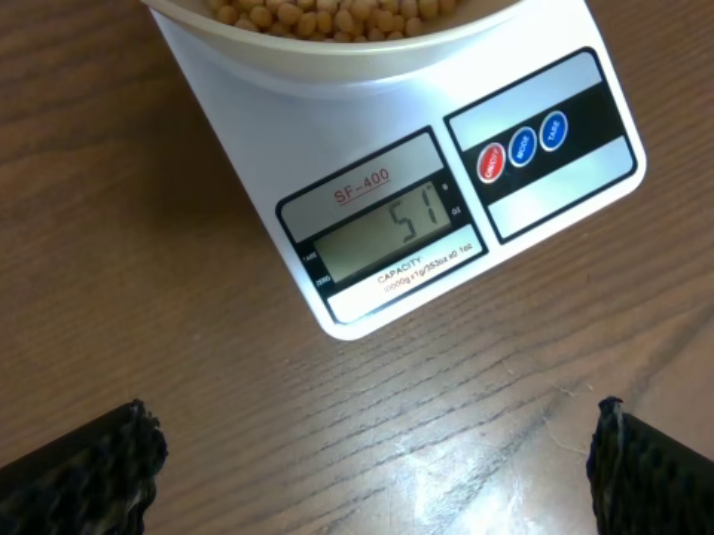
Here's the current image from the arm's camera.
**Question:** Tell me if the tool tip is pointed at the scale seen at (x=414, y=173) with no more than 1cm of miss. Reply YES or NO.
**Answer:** NO

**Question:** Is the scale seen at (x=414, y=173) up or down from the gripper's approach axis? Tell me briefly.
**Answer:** It's up.

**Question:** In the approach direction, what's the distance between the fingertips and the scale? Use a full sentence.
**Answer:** The forward distance from the fingertips along the tool axis to the scale is 11.3cm.

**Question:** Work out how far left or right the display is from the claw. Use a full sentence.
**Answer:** Taken left-right from the claw, the display is located 0.8cm right.

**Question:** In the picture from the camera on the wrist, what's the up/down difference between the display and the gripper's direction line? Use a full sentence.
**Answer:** For the arm to point straight at the display, its up/down shift in the gripper's own frame is 0.3cm up.

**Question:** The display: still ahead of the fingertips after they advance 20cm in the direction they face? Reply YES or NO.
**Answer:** NO

